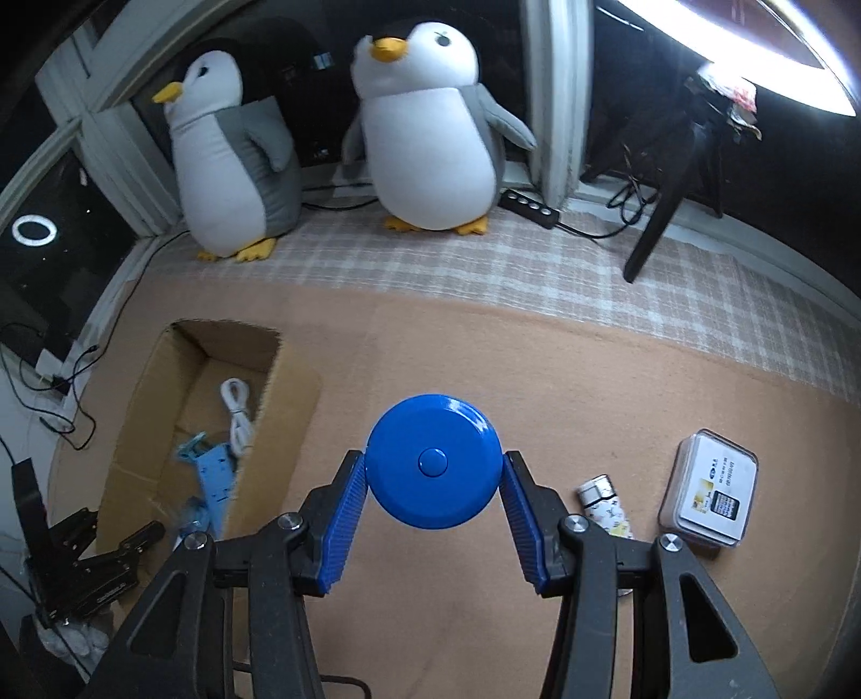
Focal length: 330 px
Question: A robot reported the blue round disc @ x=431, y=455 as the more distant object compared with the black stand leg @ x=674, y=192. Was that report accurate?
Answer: no

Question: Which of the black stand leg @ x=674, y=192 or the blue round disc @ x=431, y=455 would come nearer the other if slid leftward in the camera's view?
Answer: the black stand leg

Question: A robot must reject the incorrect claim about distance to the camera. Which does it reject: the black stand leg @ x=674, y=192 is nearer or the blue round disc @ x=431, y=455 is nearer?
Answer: the black stand leg is nearer

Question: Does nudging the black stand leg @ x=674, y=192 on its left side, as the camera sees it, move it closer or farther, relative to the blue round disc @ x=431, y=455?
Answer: farther

